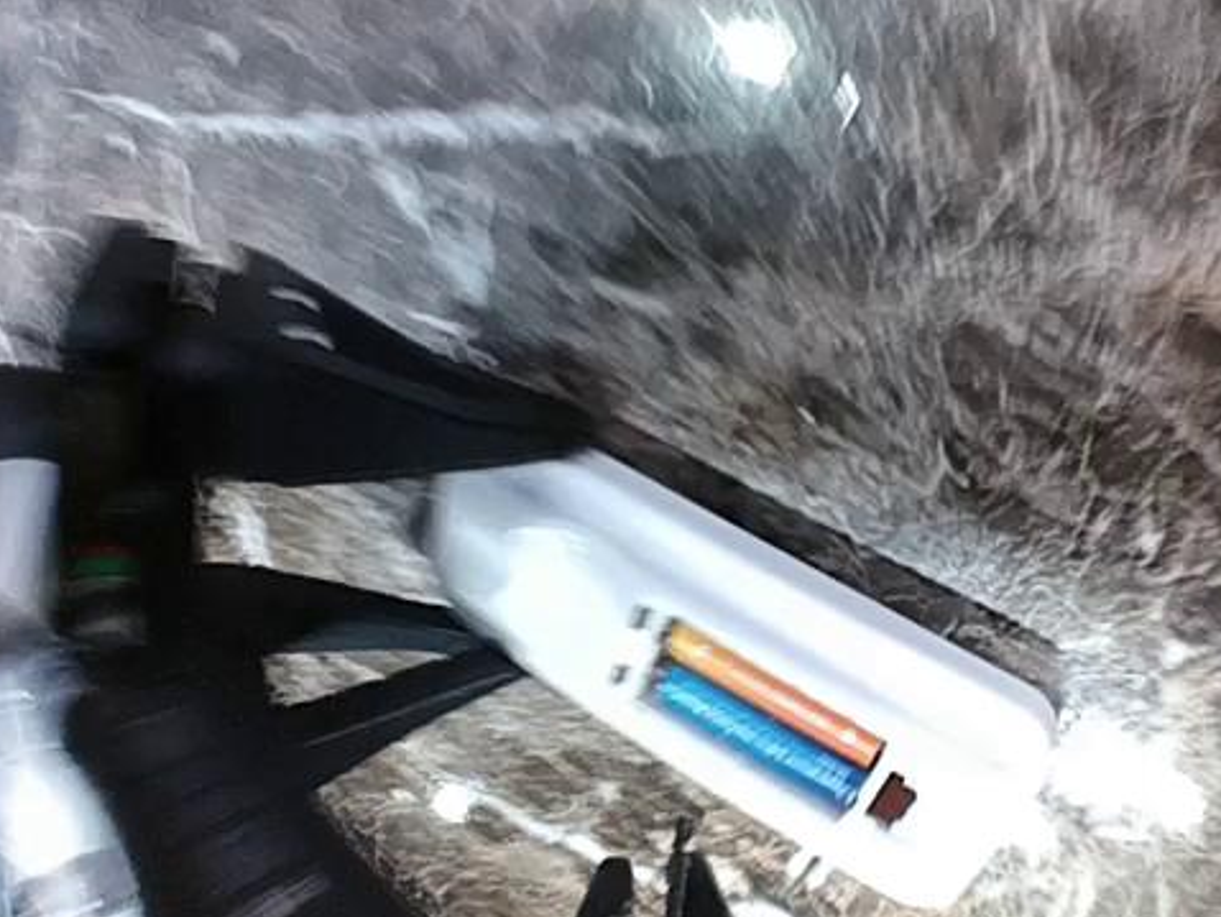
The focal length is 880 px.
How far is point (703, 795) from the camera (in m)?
0.18
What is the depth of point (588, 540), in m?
0.16
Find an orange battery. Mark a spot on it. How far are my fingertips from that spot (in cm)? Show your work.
Where the fingertips would meet: at (651, 890), depth ≈ 9.4 cm
Orange battery: at (685, 647), depth ≈ 15.5 cm
Ahead = object depth − fingertip depth = 15.5 − 9.4 = 6.1 cm
Right of the fingertips ≈ 0.6 cm
Down from the fingertips ≈ -1.6 cm
Straight-line distance = √(ahead² + right² + down²) = √(6.1² + 0.6² + (-1.6)²) = 6.3 cm
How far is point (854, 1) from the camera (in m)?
0.14
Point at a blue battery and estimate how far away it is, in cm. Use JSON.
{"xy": [719, 713], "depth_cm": 15.5}
